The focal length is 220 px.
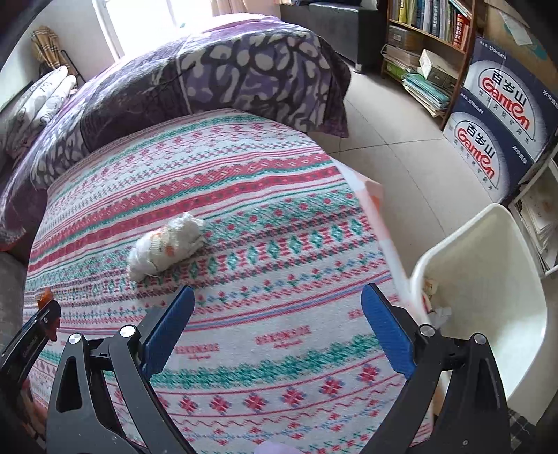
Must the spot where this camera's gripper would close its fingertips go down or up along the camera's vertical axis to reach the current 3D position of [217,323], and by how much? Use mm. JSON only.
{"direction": "down", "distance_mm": 36}

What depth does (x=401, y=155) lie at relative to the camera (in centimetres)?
55.4

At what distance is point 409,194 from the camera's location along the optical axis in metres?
0.49

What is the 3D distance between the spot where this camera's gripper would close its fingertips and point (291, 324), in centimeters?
3.6

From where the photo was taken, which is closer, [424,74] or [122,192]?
[122,192]

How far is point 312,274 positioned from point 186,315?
0.319 feet

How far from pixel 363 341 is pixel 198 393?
0.13 meters

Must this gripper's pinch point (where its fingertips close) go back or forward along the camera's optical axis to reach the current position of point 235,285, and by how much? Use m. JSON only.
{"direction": "forward", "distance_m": 0.032}

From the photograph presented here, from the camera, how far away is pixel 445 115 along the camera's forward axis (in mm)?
550

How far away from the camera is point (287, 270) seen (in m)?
0.16

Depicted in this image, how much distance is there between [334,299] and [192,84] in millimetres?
391

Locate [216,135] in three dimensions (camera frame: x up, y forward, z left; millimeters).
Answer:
(122, 255, 82)

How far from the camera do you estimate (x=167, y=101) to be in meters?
0.30

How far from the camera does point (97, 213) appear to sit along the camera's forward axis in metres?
0.21

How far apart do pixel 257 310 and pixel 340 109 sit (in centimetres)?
40.0

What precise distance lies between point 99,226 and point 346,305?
0.934 ft

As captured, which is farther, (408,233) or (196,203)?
(408,233)

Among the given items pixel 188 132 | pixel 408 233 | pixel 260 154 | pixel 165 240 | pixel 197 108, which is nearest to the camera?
pixel 165 240

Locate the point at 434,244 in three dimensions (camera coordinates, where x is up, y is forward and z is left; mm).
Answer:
(-39, 419, -372)

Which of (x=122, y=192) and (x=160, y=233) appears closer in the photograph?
(x=160, y=233)

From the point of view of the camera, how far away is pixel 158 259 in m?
0.15

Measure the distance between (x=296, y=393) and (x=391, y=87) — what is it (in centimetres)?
115.9

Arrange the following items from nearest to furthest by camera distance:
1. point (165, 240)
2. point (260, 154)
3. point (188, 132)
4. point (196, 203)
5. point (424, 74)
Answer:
point (165, 240) < point (196, 203) < point (260, 154) < point (188, 132) < point (424, 74)

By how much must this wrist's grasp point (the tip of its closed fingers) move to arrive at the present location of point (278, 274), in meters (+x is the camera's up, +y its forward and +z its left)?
(0.002, 0.031, 0.002)

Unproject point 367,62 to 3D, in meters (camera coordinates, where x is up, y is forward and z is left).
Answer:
(0.836, 0.778, -0.446)

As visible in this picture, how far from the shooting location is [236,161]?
0.22 metres

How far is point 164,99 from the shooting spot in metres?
0.30
